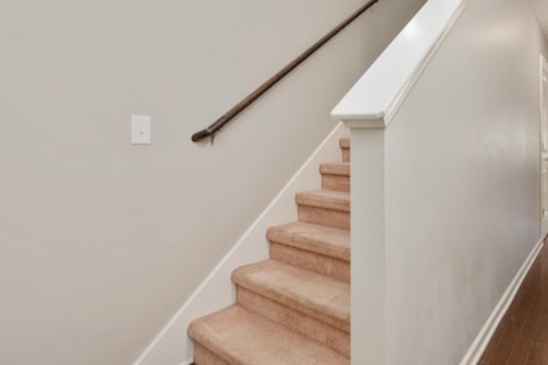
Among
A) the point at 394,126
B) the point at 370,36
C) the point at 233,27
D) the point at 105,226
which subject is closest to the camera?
the point at 394,126

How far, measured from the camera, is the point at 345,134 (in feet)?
8.33

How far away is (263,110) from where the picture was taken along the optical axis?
2025mm

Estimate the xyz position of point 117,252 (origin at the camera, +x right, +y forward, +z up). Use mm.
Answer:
(-613, 1600, -274)

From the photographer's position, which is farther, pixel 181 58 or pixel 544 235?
pixel 544 235

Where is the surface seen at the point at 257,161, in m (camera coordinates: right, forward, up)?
(-0.08, 2.03, 0.13)

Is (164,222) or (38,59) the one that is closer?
(38,59)

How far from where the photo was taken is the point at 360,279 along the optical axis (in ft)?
3.50

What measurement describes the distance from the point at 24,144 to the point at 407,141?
1292 millimetres

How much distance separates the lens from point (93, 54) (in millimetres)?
1442

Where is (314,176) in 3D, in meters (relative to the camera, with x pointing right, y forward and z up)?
(0.29, 2.34, 0.05)

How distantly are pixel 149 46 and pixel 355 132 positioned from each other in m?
1.03

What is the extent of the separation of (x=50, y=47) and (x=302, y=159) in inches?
54.8

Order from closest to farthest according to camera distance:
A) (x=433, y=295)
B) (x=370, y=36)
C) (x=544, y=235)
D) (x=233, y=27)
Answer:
(x=433, y=295), (x=233, y=27), (x=370, y=36), (x=544, y=235)

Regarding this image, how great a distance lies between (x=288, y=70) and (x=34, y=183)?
1293mm

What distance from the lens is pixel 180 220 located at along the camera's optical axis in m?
1.76

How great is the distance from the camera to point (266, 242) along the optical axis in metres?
2.11

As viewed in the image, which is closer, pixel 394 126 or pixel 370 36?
pixel 394 126

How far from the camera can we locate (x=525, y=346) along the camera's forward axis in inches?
71.1

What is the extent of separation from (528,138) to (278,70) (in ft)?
7.77

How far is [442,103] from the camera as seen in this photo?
129cm

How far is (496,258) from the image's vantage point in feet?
6.65

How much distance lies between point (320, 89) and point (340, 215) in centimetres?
90
